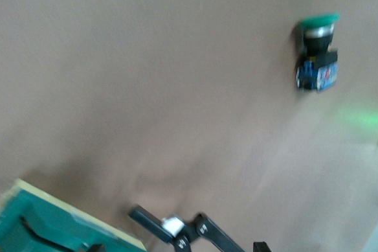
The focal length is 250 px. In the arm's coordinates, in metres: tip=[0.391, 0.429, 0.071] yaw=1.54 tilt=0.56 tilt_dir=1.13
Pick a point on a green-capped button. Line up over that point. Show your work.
Green-capped button: pixel (318, 54)
Going straight down, the gripper lands at: (155, 217)
Offset right in the picture ≈ 0.202 m
Offset up in the picture ≈ 0.124 m
Picture right, in the arm's axes = (cos(yaw), sin(yaw)) = (cos(1.54), sin(1.54)) = (0.031, 1.000)
Picture up, in the arm's axes = (-sin(yaw), cos(yaw)) = (-1.000, 0.031)
Move = offset right × picture right + offset up × picture up = 0.202 × (0.031, 1.000) + 0.124 × (-1.000, 0.031) = (-0.118, 0.206) m
Goal = tip + move = (0.391, 0.429) + (-0.118, 0.206) = (0.273, 0.635) m
Length of the move = √((-0.118)² + 0.206²) = 0.237 m
Lined up before moving (within 0.02 m)? 0.237 ≥ 0.02, so no
